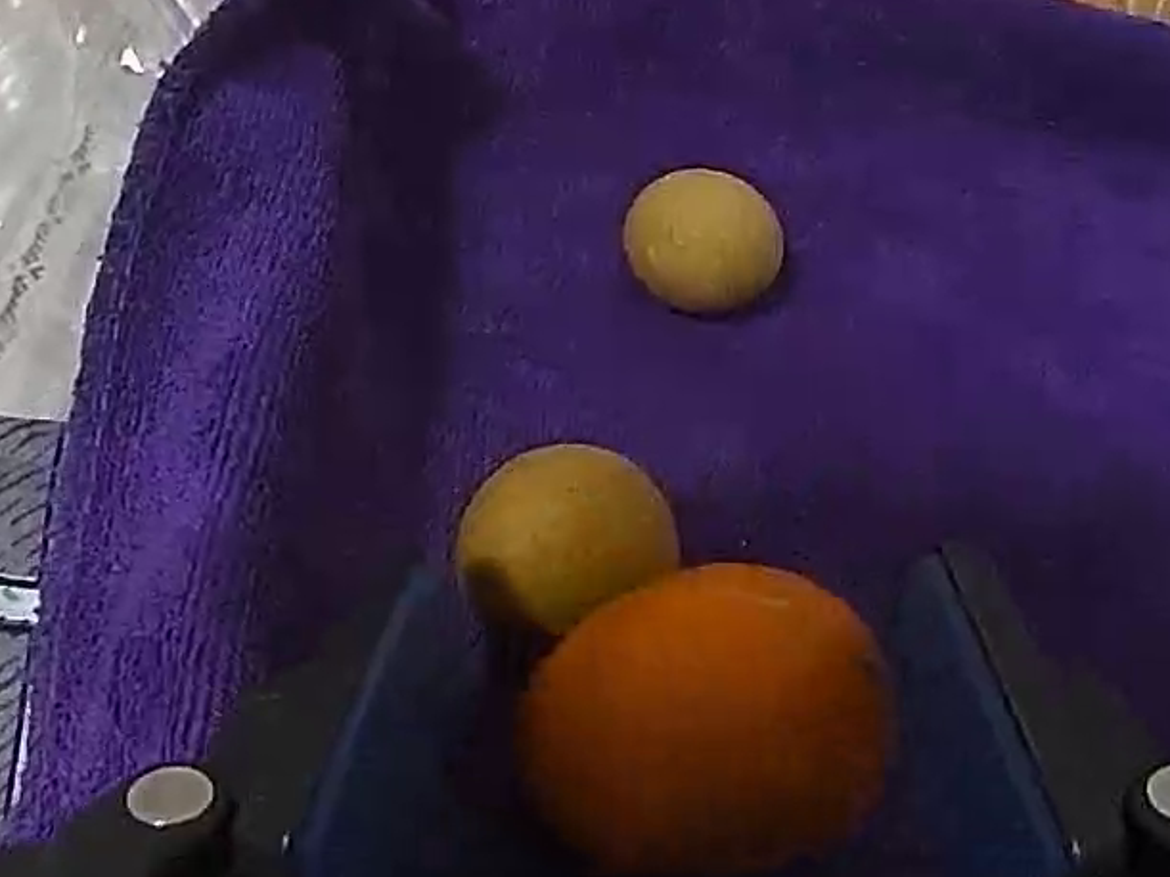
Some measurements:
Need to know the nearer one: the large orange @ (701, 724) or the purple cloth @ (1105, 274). the large orange
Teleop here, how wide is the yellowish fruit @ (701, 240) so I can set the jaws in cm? 2.5 centimetres
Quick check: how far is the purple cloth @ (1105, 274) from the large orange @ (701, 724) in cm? 15.6 centimetres
